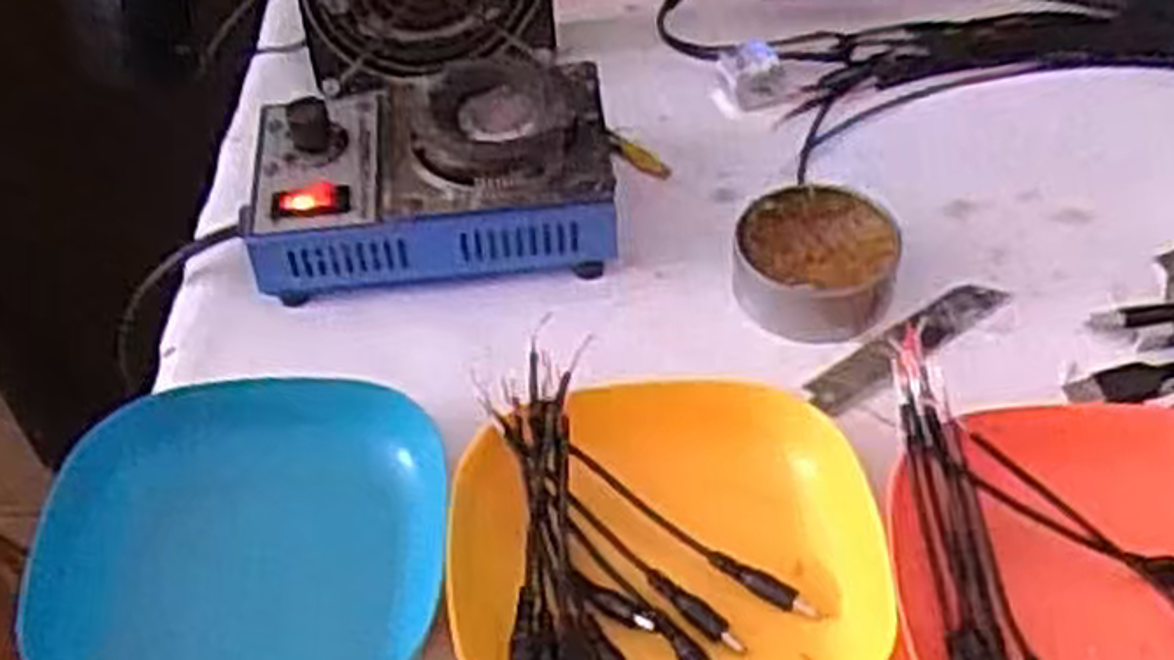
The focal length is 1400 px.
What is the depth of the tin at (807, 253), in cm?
56.5
